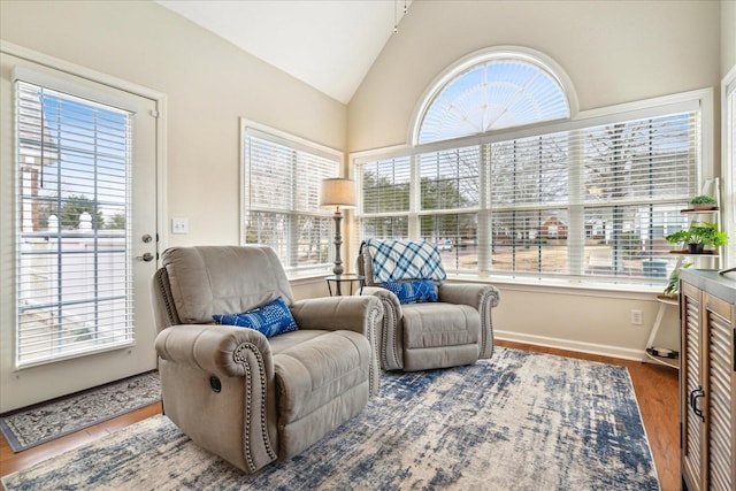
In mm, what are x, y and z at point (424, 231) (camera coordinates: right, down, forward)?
(637, -154, 4070)

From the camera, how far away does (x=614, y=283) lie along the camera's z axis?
3096mm

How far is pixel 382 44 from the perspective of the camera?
4203 millimetres

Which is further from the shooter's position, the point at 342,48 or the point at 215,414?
the point at 342,48

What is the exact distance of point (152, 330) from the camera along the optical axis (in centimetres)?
265

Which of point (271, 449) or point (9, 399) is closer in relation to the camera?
point (271, 449)

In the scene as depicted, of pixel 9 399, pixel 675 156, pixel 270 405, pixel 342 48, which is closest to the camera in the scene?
pixel 270 405

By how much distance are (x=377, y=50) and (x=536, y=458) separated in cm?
419

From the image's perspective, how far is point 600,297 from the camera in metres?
3.07

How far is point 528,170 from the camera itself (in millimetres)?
3439

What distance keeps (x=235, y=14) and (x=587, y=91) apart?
9.97ft

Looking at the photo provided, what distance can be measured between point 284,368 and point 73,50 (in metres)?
2.40

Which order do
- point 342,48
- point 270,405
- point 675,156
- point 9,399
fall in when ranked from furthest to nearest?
point 342,48 → point 675,156 → point 9,399 → point 270,405

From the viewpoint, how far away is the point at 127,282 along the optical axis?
8.27 feet

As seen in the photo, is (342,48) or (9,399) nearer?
(9,399)

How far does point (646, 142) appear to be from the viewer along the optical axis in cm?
293

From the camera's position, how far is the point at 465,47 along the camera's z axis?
12.1ft

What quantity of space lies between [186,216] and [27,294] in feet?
3.52

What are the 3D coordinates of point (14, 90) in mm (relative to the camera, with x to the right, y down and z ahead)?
(-1988, -873, 2045)

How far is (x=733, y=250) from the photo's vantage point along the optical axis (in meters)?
2.44

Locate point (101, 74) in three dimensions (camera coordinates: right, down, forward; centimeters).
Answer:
(-174, -112, 237)

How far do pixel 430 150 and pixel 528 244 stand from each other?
4.68 feet

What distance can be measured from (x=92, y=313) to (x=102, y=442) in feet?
3.02
